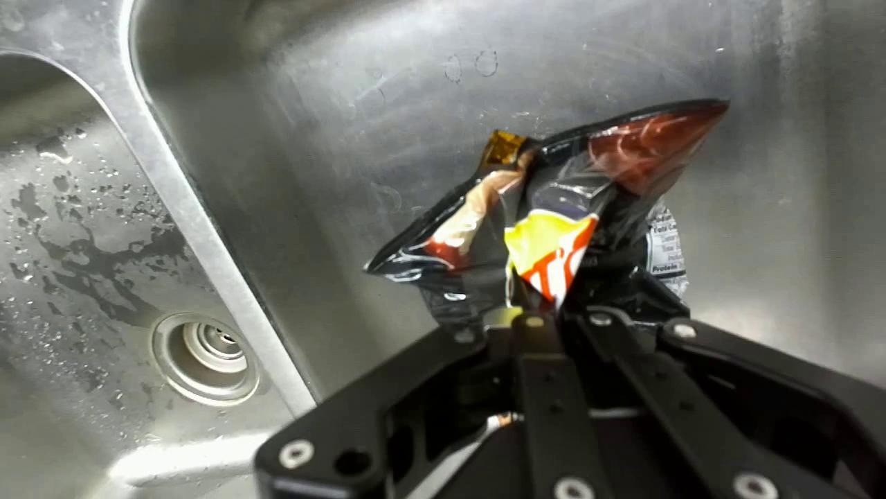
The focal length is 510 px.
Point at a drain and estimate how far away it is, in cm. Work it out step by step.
Position in the image: (204, 357)
Edges: (153, 334), (257, 386)
Size in pixels = √((257 - 153)² + (386 - 334)²) = 116 px
Real size ≈ 11.7 cm
Depth = focal length · real size / size in pixels = 510 · 11.7 / 116 = 51.4 cm
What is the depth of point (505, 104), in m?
0.358
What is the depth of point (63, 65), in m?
0.255
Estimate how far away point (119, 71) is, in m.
0.253
